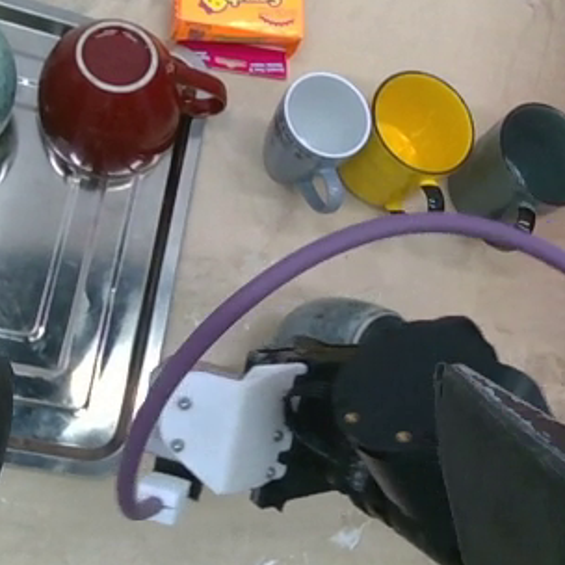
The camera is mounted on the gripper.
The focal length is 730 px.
Measured horizontally, which is nearer the left border of the photo: the red mug at x=114, y=93 or the yellow mug at x=420, y=140? Answer: the red mug
If the red mug at x=114, y=93 is dragged toward the yellow mug at x=420, y=140, which side of the red mug at x=114, y=93 leads, right or left? Answer: right
